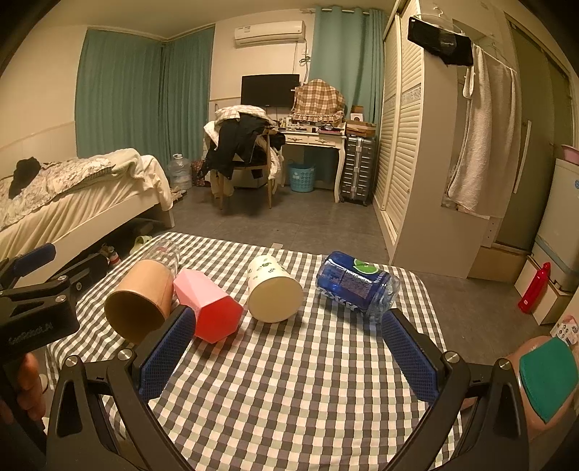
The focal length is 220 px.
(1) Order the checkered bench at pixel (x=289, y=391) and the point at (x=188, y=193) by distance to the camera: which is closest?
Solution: the checkered bench at pixel (x=289, y=391)
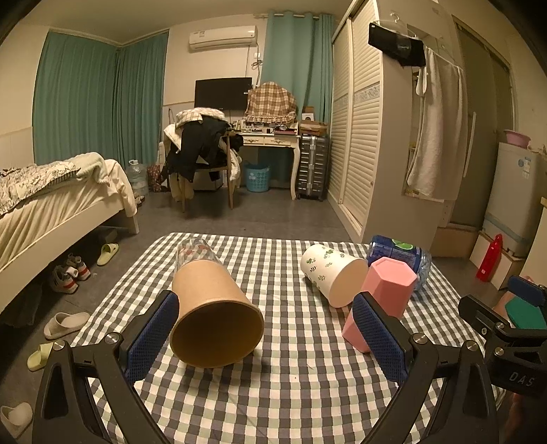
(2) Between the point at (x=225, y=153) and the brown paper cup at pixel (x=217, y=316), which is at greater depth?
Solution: the point at (x=225, y=153)
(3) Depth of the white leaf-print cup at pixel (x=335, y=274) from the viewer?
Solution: approx. 24.5 cm
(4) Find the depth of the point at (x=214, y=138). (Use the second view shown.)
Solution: approx. 142.7 cm
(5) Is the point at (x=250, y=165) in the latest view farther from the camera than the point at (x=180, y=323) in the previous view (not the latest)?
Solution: yes
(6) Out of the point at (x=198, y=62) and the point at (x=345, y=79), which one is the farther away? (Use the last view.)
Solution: the point at (x=198, y=62)
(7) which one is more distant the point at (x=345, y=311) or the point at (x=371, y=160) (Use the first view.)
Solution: the point at (x=371, y=160)
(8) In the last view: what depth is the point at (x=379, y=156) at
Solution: approx. 109.4 cm
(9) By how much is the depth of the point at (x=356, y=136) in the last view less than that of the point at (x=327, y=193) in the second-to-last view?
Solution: 93.0 cm
